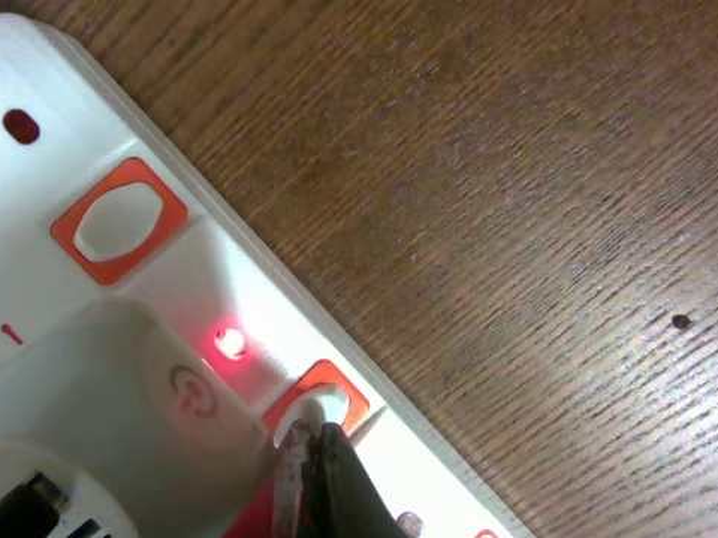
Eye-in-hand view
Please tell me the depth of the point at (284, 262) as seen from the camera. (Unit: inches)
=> It's about 4.6 in away.
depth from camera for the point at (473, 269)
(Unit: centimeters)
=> Estimated at 11.9 cm.
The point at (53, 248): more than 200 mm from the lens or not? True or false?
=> False
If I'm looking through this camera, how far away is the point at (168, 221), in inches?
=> I'd estimate 3.6 in.
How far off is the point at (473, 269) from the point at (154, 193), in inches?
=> Somewhere around 2.9 in.
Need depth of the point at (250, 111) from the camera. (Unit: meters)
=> 0.108 m, roughly.
